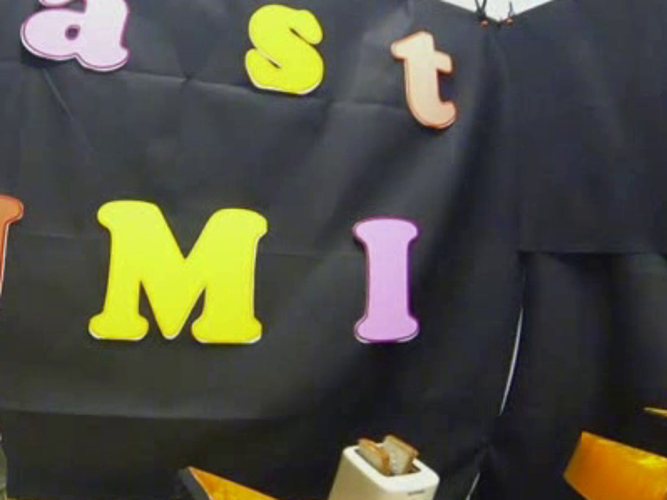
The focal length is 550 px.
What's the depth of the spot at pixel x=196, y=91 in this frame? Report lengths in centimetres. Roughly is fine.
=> about 96 centimetres
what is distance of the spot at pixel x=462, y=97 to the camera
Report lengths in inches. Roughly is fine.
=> about 48 inches
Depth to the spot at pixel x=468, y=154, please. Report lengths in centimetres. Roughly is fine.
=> about 119 centimetres
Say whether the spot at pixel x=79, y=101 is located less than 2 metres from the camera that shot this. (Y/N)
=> Y
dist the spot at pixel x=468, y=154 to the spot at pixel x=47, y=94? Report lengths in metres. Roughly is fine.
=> about 0.91 metres
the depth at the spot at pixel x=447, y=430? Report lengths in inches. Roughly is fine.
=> about 43 inches
